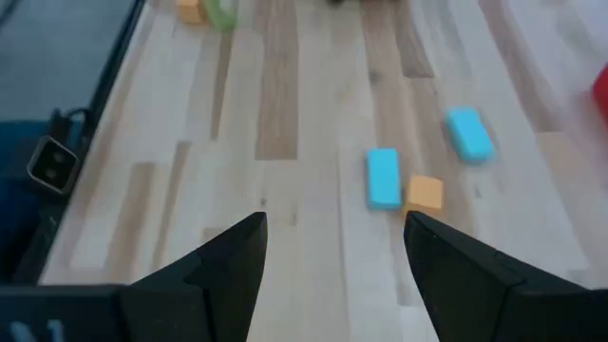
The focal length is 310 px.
One statement says the orange block seen at (425, 190) is right of the image centre; another says it is left. Which should be rejected, the first or the second?
=> the second
If arms enter from the left and right edges of the photo and the nearer arm always does the grasp, should the right arm take the orange block seen at (425, 190)?
=> yes
